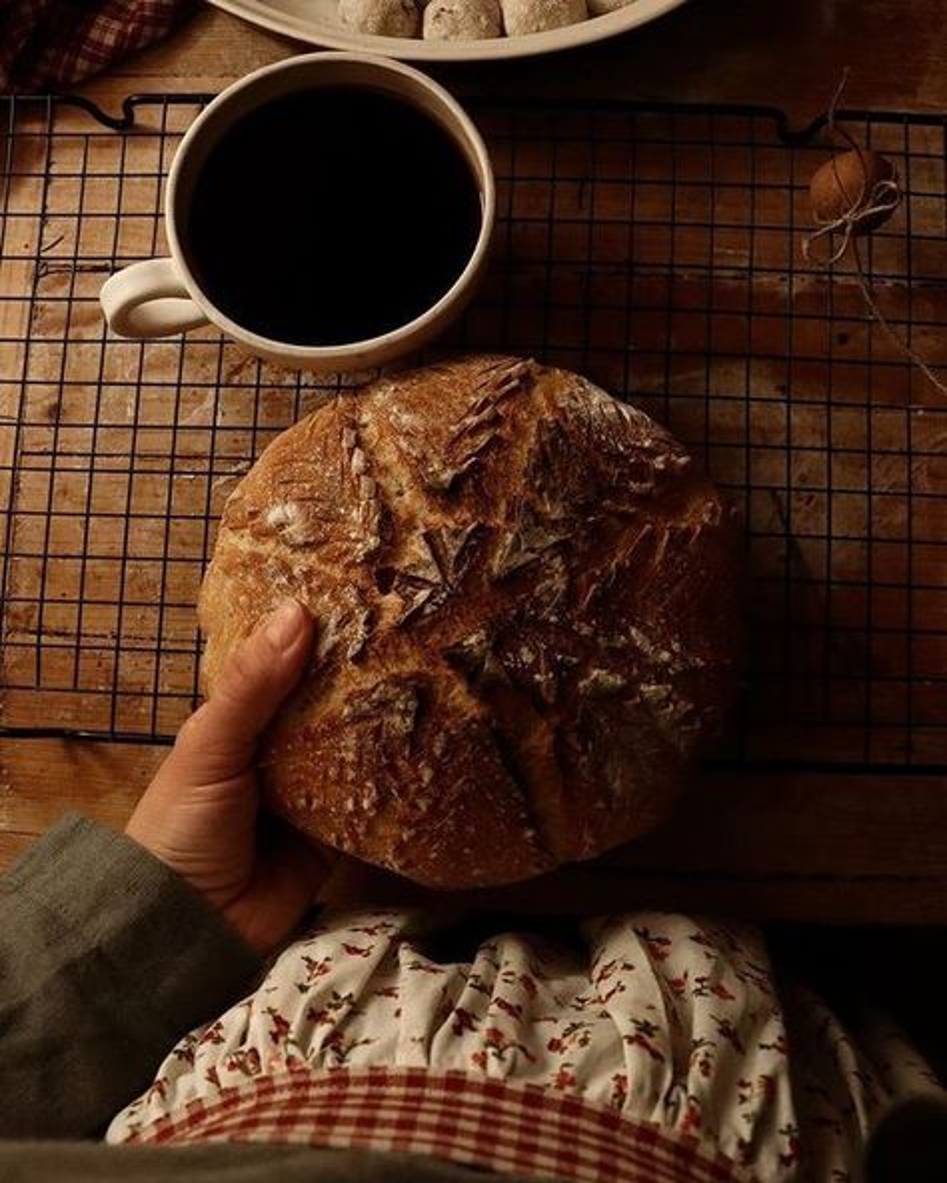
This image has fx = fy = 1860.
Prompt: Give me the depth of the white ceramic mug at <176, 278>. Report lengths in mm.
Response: 631mm

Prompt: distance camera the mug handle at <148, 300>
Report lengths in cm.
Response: 63.5cm

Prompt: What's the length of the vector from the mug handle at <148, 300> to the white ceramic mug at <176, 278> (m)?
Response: 0.013m

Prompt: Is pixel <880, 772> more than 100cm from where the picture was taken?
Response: No

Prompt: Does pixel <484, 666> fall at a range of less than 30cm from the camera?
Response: No

